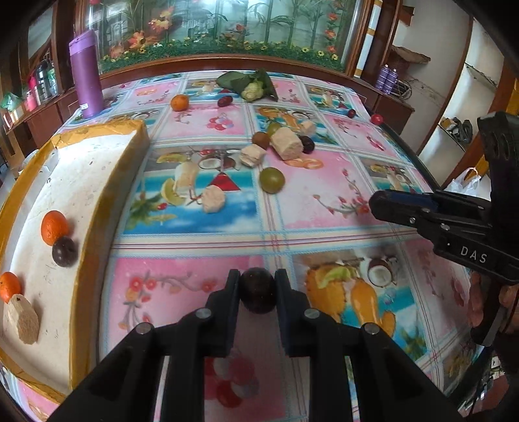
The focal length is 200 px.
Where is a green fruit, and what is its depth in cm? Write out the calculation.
Pixel: (271, 178)
Edge pixels: (272, 167), (272, 193)
Apparent size = 193 - 167 = 26 px
True size ~ 2.5 cm
Distance = focal length * true size / apparent size = 200 * 2.5 / 26 = 19.2 cm
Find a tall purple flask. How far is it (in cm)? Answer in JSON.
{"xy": [381, 75], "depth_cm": 87.9}
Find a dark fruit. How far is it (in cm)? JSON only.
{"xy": [256, 284], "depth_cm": 10.5}
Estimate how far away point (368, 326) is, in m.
0.06
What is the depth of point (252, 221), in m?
0.17
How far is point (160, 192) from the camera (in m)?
0.18
